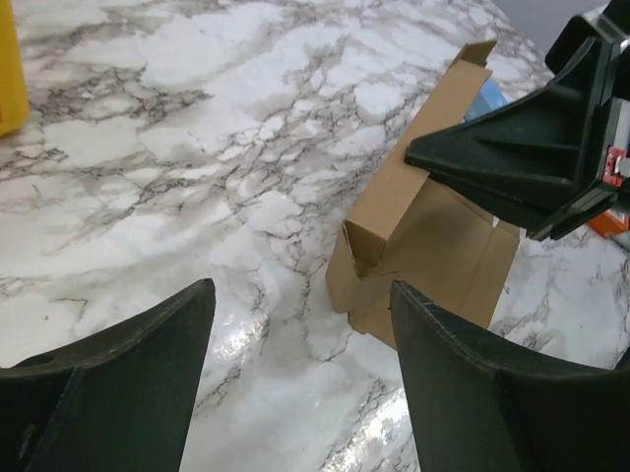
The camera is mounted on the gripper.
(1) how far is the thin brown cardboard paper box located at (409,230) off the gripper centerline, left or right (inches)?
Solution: 3.2 inches right
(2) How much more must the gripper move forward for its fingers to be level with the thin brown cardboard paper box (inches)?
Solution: 5.0 inches
